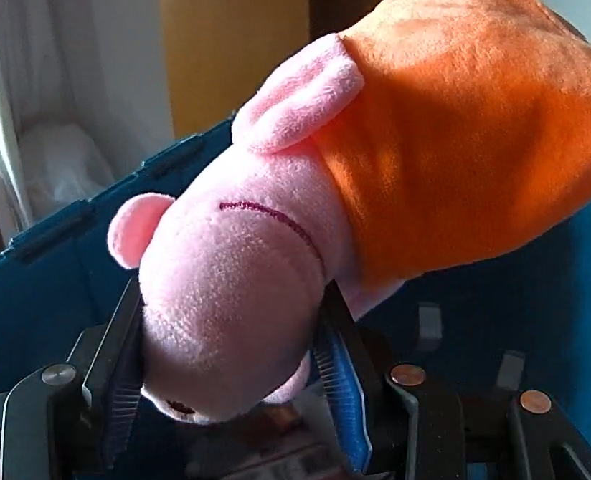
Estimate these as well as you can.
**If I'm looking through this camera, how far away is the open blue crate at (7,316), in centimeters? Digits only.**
22.0

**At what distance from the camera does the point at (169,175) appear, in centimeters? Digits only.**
32.0

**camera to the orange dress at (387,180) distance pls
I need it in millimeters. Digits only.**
112

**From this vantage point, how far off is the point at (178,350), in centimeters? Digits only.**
9.2

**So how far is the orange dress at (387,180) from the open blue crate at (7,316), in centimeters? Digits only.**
22.9

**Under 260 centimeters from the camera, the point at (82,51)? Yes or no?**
Yes

